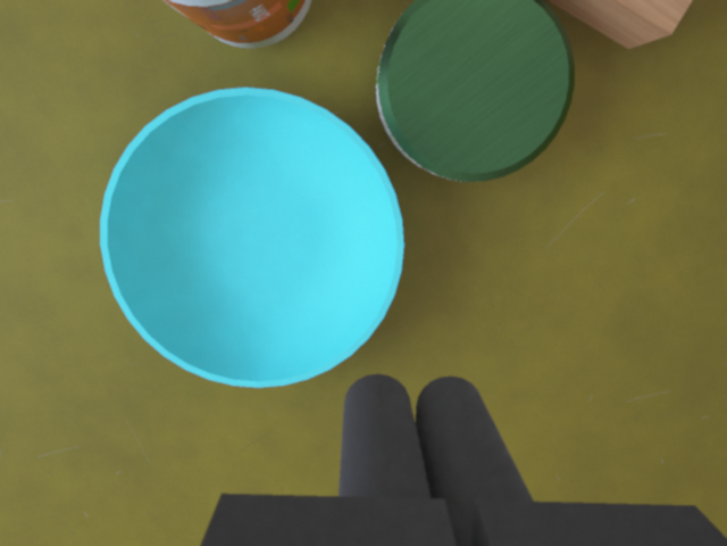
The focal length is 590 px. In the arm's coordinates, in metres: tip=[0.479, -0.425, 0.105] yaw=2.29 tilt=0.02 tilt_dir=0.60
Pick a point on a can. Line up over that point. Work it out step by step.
Can: at (475, 85)
Where the gripper would land: (379, 249)
Offset right in the image ≈ 0.037 m
Offset up in the image ≈ 0.074 m
Image right, in the arm's axes = (cos(yaw), sin(yaw)) = (cos(2.29), sin(2.29)) = (-0.659, 0.752)
Image up, in the arm's axes = (-sin(yaw), cos(yaw)) = (-0.752, -0.659)
Move = offset right · image right + offset up · image up = 0.037 · (-0.659, 0.752) + 0.074 · (-0.752, -0.659) = (-0.080, -0.021) m
Goal = tip + move = (0.479, -0.425) + (-0.080, -0.021) = (0.399, -0.446) m
Distance to move = √((-0.080)² + (-0.021)²) = 0.083 m
Lined up before moving (within 0.02 m)? 0.083 ≥ 0.02, so no
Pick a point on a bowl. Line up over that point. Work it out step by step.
Bowl: at (251, 237)
Where the gripper would land: (379, 249)
Offset right in the image ≈ -0.065 m
Offset up in the image ≈ 0.001 m
Image right, in the arm's axes = (cos(yaw), sin(yaw)) = (cos(2.29), sin(2.29)) = (-0.659, 0.752)
Image up, in the arm's axes = (-sin(yaw), cos(yaw)) = (-0.752, -0.659)
Move = offset right · image right + offset up · image up = -0.065 · (-0.659, 0.752) + 0.001 · (-0.752, -0.659) = (0.042, -0.050) m
Goal = tip + move = (0.479, -0.425) + (0.042, -0.050) = (0.521, -0.475) m
Distance to move = √(0.042² + (-0.050)²) = 0.065 m
Lined up before moving (within 0.02 m)? 0.065 ≥ 0.02, so no
